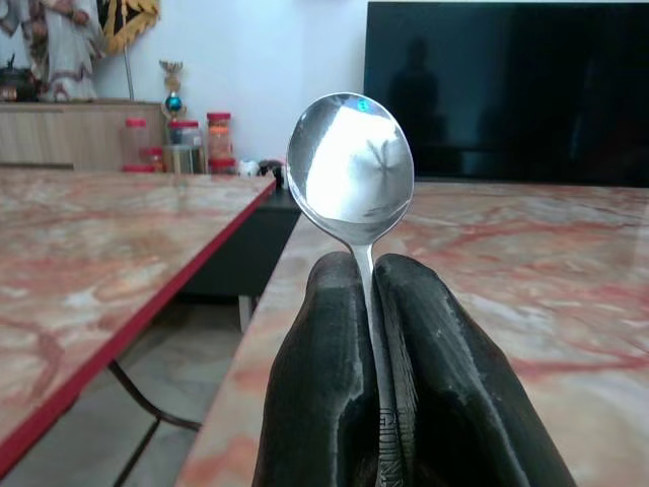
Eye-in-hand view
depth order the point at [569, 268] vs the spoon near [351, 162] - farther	the point at [569, 268]
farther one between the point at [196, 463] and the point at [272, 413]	the point at [196, 463]
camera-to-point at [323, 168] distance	12 centimetres
